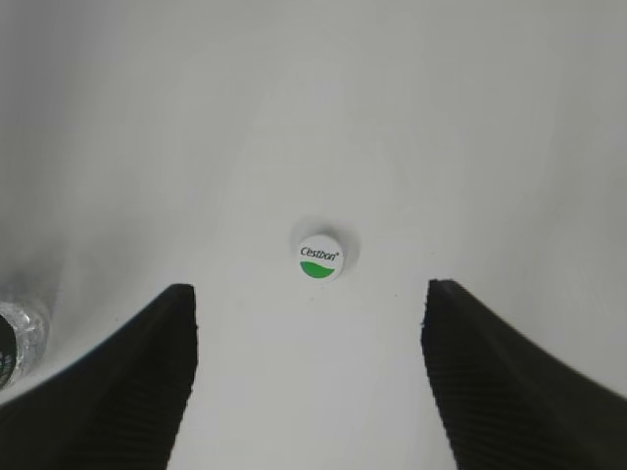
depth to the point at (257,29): 301 millimetres.
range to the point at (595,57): 276 millimetres.
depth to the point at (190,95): 307 millimetres.
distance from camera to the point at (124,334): 92 millimetres.
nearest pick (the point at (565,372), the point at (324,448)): The point at (565,372).
